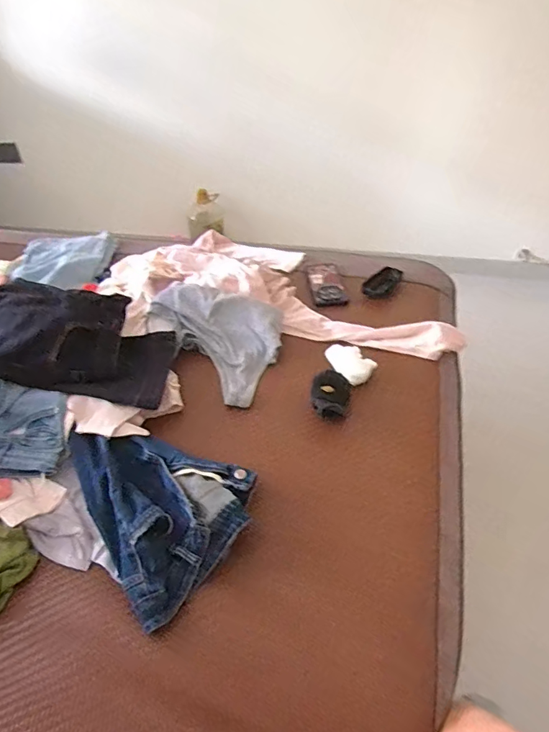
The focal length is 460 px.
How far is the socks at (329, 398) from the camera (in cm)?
78.3
